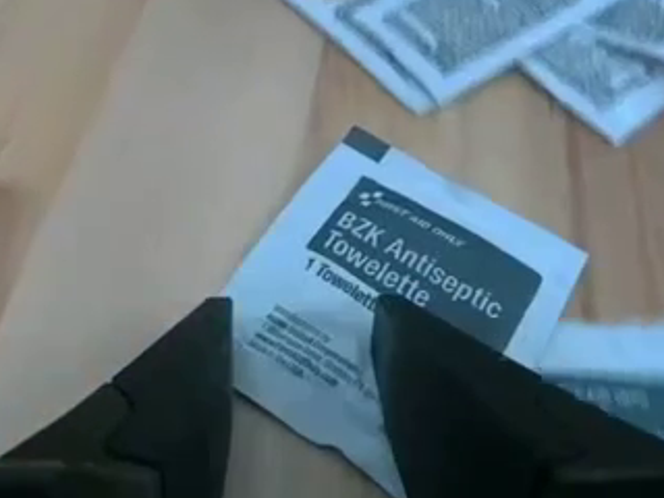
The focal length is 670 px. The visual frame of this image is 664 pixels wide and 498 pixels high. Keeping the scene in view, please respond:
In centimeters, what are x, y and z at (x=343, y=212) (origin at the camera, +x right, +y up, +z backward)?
(0.1, 0.6, -10.6)

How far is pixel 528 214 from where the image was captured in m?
0.11

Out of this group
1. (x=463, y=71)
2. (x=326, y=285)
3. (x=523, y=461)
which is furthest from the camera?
(x=463, y=71)

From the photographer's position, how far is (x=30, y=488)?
0.110 feet

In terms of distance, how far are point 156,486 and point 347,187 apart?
2.47 inches

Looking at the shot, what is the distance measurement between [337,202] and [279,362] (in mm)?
27

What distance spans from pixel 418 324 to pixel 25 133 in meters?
0.07

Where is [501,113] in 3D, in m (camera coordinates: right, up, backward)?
(0.029, 0.024, -0.119)

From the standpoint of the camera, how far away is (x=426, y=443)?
0.269ft

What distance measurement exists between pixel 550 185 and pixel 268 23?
5.7 cm

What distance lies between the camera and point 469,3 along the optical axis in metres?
0.13

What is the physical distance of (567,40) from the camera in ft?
0.42

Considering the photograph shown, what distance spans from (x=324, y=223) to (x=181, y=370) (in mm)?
38

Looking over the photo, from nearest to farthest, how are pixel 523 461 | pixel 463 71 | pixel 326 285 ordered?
pixel 523 461 → pixel 326 285 → pixel 463 71

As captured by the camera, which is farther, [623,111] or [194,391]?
[623,111]

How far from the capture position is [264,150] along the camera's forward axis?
11.0 centimetres

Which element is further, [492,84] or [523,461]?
[492,84]

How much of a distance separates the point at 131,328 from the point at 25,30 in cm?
6.2

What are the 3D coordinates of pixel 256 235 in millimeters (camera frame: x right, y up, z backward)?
(-12, 2, -102)

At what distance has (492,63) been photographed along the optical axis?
0.403ft

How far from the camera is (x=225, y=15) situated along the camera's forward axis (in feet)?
0.40

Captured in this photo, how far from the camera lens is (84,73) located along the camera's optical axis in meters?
0.11

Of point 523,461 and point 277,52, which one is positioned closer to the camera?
point 523,461
